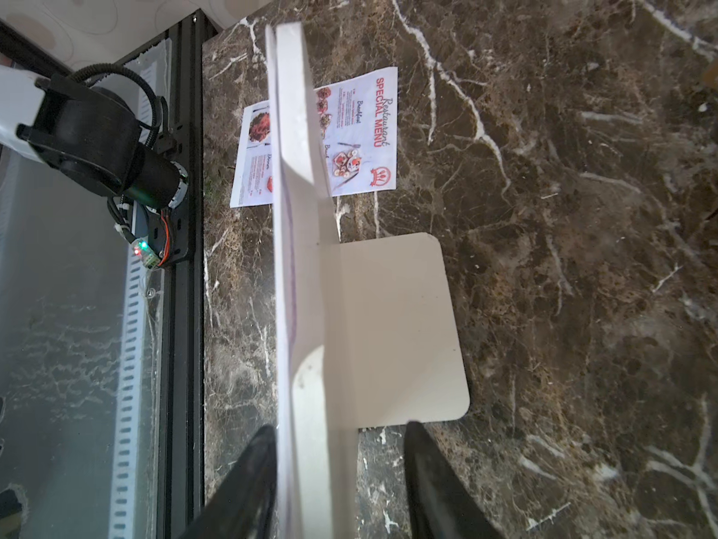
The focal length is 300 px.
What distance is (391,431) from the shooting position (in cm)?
25.8

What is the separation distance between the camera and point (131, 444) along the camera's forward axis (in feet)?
1.08

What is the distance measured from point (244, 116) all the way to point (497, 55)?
30.5cm

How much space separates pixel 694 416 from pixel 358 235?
0.27 m

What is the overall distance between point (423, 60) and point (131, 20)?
20.05 inches

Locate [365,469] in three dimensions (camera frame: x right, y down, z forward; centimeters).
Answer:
(0.4, 15.8, 25.7)

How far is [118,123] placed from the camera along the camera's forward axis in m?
0.29

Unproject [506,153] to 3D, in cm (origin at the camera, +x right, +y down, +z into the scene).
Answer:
(13.3, -9.8, 28.4)

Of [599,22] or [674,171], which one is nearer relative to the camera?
[674,171]

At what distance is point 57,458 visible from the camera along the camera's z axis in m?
0.36

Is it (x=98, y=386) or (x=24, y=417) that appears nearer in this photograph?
(x=98, y=386)

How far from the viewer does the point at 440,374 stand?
9.85 inches

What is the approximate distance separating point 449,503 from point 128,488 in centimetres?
41.6

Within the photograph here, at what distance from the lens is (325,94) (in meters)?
0.36

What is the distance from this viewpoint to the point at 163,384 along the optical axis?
335 mm

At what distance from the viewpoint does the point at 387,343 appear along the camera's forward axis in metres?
0.27

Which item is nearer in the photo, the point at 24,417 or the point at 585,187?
the point at 585,187
